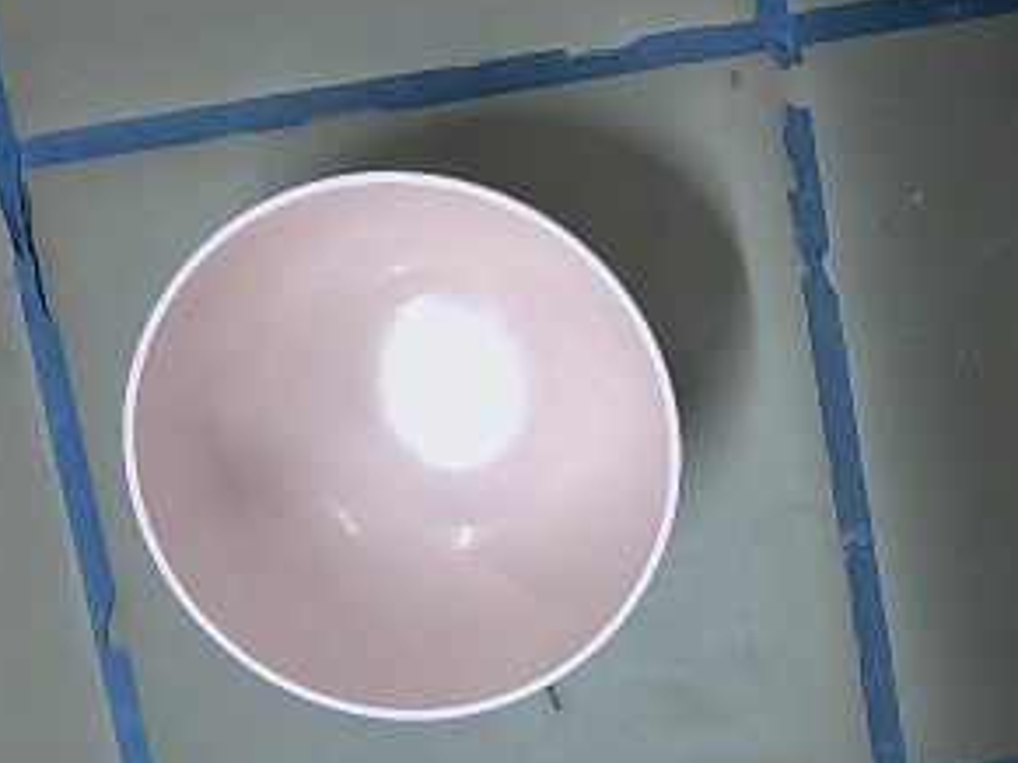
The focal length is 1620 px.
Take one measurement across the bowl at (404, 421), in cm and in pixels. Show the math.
Physical size: about 14.8 cm
Edges: (402, 173), (402, 719)
Size in pixels = 719 - 173 = 546 px
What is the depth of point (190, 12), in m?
0.484
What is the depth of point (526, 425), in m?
0.490
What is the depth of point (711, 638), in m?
0.503
